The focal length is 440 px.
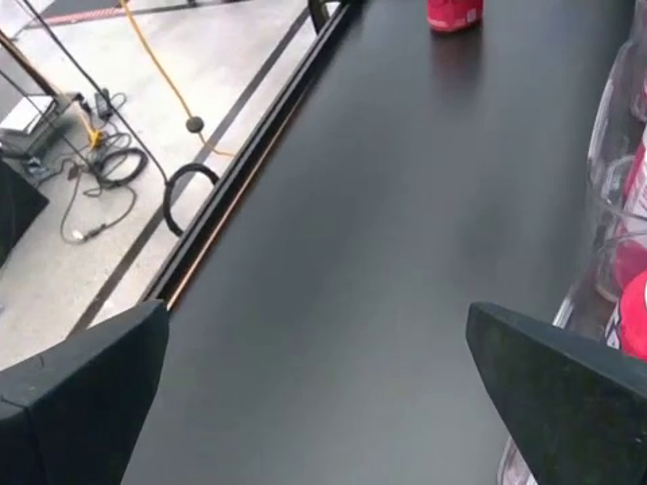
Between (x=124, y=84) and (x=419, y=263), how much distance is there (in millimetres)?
2806

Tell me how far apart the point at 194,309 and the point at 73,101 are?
2.637m

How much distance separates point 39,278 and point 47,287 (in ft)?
0.312

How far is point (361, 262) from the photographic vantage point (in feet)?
1.338

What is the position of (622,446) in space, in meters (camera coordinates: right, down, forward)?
(0.043, 0.030, 0.067)

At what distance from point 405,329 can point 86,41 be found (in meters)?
3.876

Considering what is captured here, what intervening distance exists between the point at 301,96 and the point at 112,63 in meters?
2.882

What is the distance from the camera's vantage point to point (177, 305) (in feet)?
1.443

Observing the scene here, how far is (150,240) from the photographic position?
1.737 meters

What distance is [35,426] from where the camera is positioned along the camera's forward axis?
2.24 inches

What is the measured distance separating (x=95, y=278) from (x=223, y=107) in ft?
3.362

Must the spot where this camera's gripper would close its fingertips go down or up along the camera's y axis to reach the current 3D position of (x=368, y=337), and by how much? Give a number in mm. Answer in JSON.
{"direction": "down", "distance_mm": 58}

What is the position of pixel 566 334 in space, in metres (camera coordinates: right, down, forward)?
(0.047, 0.018, 0.088)

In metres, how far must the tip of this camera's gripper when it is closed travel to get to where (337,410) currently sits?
0.252

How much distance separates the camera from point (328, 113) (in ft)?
1.800

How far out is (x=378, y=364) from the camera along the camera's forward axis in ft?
1.142

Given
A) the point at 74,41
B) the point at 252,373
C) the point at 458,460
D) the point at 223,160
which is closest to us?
the point at 458,460

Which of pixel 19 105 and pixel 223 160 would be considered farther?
pixel 19 105

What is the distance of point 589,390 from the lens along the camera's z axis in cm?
7.2

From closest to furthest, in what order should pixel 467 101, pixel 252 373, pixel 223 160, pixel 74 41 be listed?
pixel 252 373
pixel 467 101
pixel 223 160
pixel 74 41

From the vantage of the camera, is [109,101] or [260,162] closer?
[260,162]

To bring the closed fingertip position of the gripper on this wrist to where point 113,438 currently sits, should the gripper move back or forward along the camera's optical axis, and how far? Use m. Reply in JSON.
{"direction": "back", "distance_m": 0.032}

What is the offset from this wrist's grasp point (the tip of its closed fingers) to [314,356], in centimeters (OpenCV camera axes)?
(-0.8, 7.6, 25.7)

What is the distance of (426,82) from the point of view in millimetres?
528

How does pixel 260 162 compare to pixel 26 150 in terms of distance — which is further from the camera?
pixel 26 150

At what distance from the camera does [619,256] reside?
0.908 ft

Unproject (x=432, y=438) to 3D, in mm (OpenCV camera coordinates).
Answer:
(74, 136, 307)
